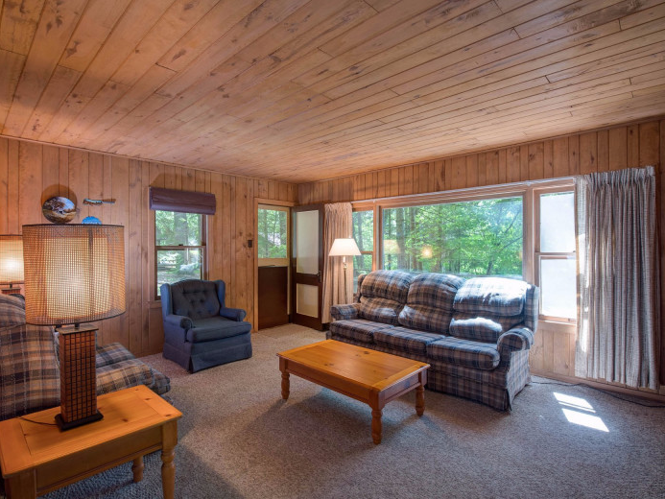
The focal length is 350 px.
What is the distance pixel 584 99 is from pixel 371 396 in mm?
2705

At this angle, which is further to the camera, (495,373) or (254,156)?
(254,156)

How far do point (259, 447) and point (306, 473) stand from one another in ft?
1.44

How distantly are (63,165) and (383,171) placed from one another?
389cm

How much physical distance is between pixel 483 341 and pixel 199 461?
2588 mm

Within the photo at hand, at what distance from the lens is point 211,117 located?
2.99m

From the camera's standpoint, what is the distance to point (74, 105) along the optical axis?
8.94 ft

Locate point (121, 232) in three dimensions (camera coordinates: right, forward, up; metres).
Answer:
(-0.99, 1.66, 0.08)

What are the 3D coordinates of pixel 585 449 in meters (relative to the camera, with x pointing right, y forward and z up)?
(1.71, 2.36, -1.35)

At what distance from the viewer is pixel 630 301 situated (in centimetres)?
313

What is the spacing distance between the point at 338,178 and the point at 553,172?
3016 mm

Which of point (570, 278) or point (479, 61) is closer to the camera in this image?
point (479, 61)

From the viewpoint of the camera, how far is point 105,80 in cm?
231

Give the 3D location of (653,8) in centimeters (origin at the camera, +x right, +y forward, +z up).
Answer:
(148, 161, 111)

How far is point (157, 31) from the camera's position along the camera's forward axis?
178 centimetres

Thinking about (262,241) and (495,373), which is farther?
(262,241)

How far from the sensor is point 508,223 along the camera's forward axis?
13.1 feet

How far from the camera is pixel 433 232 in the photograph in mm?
4616

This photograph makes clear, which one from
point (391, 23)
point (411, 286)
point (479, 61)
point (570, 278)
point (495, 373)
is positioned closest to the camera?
point (391, 23)

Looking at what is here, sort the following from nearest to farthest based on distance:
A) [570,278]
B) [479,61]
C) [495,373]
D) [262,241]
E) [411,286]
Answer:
[479,61] → [495,373] → [570,278] → [411,286] → [262,241]

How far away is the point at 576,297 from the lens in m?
3.46

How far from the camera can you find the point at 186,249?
4.94 meters

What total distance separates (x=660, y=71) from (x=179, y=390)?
4.45 meters
